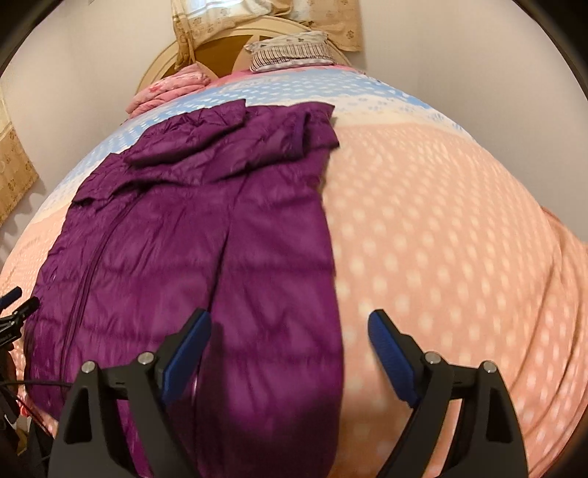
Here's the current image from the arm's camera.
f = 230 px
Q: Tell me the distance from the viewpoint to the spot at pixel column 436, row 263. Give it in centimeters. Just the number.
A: 12.5
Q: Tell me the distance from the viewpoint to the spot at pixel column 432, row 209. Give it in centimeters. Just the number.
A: 15.7
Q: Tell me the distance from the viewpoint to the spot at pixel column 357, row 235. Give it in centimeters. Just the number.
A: 14.9
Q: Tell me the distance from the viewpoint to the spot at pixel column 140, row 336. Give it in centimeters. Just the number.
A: 11.1
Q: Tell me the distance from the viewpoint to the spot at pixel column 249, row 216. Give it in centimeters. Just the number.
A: 16.8
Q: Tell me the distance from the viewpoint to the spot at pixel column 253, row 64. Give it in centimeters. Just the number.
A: 106.4
